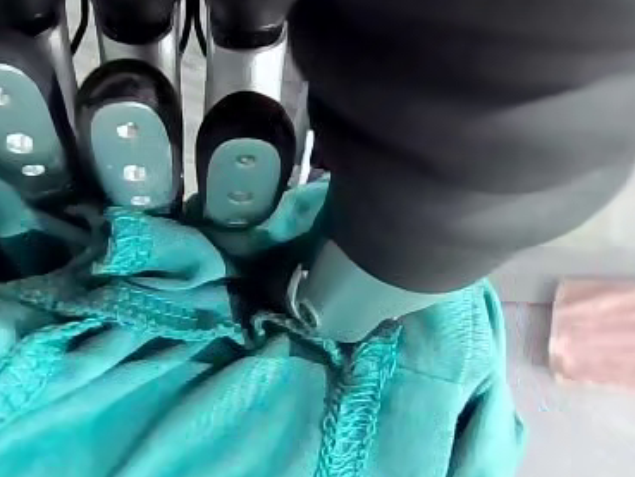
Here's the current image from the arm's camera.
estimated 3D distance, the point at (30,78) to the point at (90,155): 0.017 meters
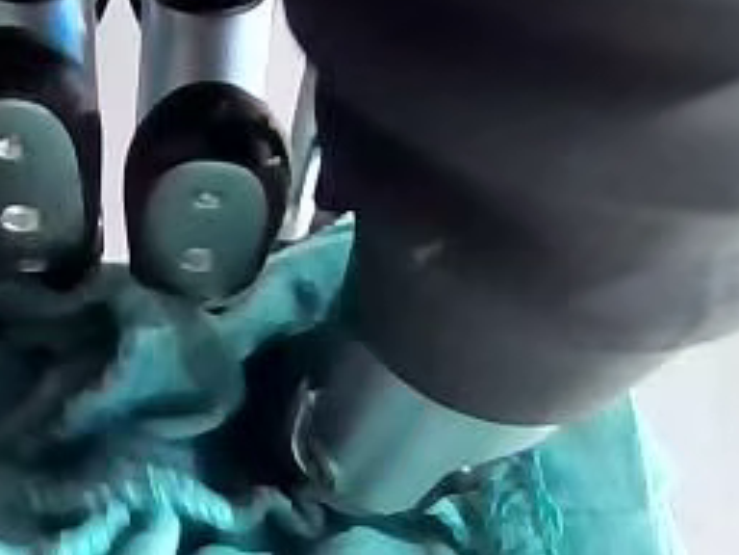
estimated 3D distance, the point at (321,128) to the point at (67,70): 0.039 meters
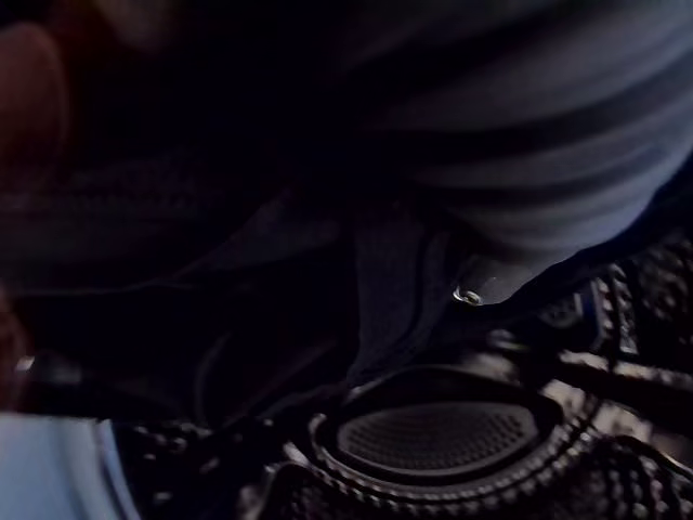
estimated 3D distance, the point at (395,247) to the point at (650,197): 0.054 meters
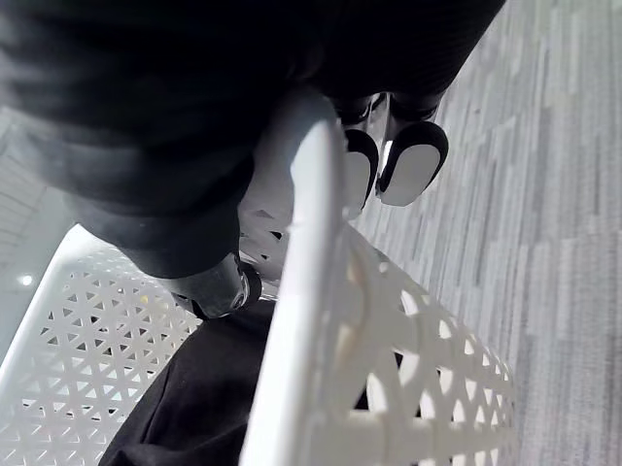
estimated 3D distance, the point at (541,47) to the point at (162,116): 1.283 meters
